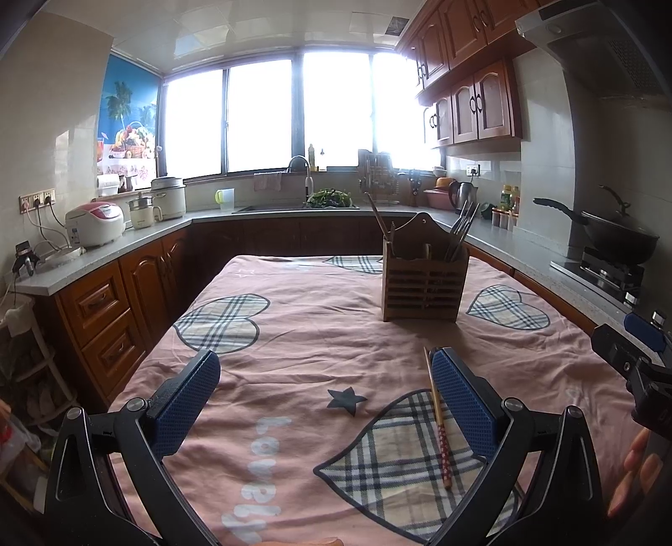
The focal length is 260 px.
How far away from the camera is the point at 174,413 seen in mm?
68

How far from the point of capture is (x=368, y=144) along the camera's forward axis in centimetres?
203.5

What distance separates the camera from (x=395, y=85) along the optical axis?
1834mm

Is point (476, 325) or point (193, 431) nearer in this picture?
point (193, 431)

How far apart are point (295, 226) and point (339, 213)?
0.27 metres

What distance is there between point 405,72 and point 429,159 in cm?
83.2

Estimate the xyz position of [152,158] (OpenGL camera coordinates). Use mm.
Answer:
(-1589, 1089, -1848)

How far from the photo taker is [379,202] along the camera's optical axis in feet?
6.05

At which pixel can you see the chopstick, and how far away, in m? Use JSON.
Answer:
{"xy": [437, 416], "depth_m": 0.236}

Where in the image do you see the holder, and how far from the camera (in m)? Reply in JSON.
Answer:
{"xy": [424, 286], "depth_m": 0.416}

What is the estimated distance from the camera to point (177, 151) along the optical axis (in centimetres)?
200.5

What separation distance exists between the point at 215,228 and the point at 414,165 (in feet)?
5.68

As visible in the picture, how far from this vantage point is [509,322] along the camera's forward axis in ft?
1.32

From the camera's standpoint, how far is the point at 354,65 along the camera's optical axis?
176.7 centimetres

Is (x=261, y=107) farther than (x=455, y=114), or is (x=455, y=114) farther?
(x=261, y=107)

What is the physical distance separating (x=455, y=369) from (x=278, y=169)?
2.23 metres

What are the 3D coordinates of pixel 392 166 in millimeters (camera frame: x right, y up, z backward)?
(513, 820, -1776)

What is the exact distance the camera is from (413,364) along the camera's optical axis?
328mm

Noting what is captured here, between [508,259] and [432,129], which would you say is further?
[432,129]
